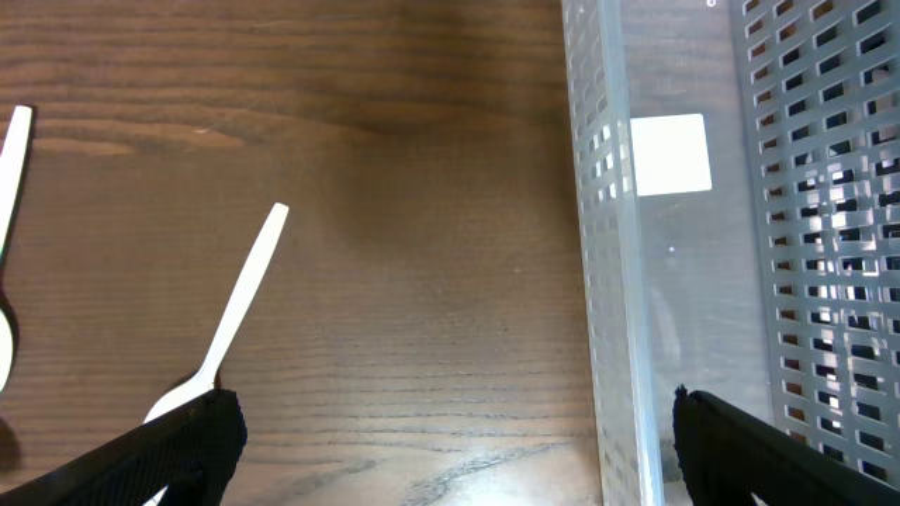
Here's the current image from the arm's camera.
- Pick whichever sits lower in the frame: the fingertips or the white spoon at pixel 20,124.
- the fingertips
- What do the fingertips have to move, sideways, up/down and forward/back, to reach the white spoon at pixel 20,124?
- left 239 millimeters / up 27 millimeters / forward 185 millimeters
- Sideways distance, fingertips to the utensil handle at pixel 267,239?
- left 103 millimeters
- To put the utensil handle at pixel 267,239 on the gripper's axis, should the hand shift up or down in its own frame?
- down
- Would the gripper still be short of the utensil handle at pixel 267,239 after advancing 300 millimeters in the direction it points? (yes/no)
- no
